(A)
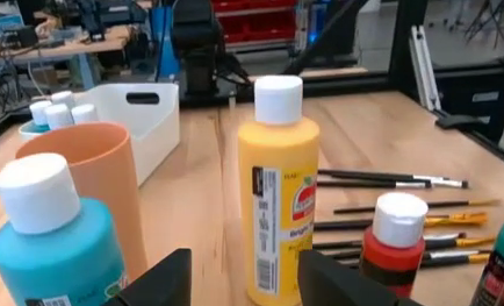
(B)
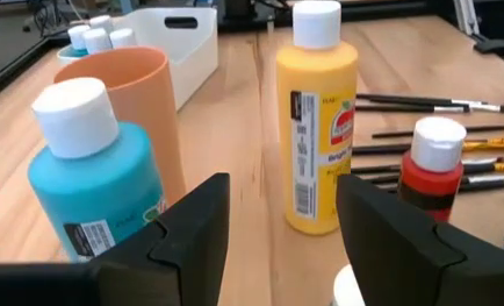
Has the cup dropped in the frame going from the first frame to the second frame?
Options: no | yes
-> no
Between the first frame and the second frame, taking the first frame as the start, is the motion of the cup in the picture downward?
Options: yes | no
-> no
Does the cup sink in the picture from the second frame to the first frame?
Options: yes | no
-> yes
